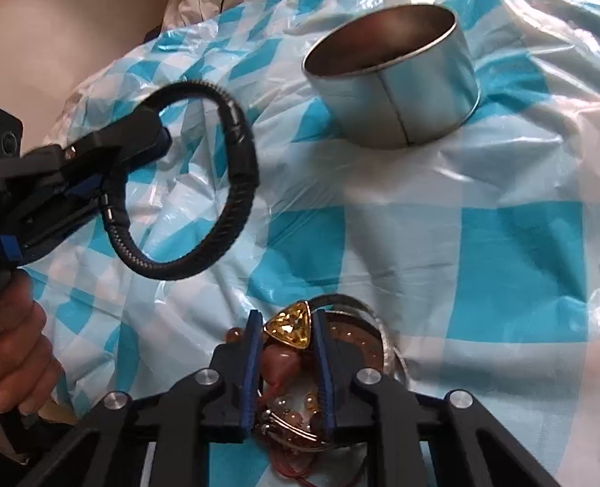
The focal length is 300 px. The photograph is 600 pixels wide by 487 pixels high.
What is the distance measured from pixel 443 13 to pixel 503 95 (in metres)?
0.060

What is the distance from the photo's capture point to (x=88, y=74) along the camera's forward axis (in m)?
0.600

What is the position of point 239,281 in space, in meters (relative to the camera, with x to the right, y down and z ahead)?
(-0.036, 0.023, 0.175)

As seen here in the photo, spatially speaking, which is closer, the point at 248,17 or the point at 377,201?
the point at 377,201

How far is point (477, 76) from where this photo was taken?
0.449 ft

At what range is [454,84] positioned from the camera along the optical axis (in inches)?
4.71

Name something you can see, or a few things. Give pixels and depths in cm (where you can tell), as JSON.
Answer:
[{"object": "tin", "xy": [397, 90], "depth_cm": 12.1}, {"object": "wall", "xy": [17, 17]}, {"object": "bracelet", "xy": [232, 192]}]

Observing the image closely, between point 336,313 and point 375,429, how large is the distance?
7.2 centimetres

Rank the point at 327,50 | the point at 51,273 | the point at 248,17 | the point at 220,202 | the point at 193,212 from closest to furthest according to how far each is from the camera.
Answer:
1. the point at 327,50
2. the point at 220,202
3. the point at 193,212
4. the point at 51,273
5. the point at 248,17

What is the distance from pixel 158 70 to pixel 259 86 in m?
0.336

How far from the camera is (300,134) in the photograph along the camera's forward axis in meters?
0.200

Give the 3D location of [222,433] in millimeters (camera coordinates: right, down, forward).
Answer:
(-20, 49, 65)

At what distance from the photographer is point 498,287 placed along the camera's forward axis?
0.094 meters

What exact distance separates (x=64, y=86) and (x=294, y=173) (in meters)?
0.846

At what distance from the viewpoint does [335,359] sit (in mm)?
91

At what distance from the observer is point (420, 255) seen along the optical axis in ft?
0.390

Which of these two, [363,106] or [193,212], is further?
[193,212]

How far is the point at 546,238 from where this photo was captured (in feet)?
0.281
